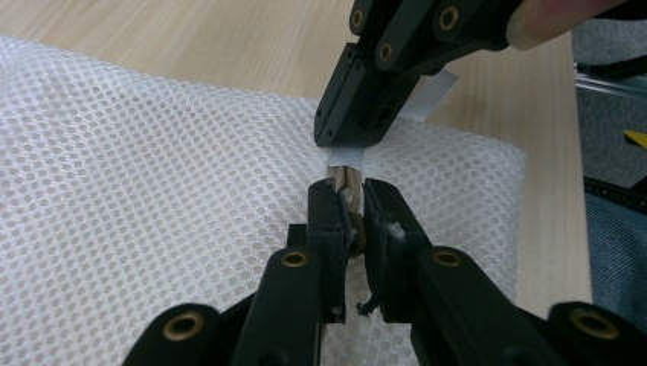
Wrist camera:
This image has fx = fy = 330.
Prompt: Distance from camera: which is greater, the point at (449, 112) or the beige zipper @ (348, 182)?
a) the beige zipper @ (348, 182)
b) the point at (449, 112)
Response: b) the point at (449, 112)

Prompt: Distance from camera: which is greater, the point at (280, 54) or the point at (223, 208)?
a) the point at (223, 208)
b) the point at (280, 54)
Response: b) the point at (280, 54)

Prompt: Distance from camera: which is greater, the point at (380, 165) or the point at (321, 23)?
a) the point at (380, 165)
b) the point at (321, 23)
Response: b) the point at (321, 23)

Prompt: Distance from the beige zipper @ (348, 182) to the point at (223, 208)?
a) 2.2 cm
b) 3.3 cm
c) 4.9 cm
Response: c) 4.9 cm

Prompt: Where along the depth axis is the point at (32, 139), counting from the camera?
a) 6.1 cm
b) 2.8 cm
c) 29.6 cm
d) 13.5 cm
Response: d) 13.5 cm

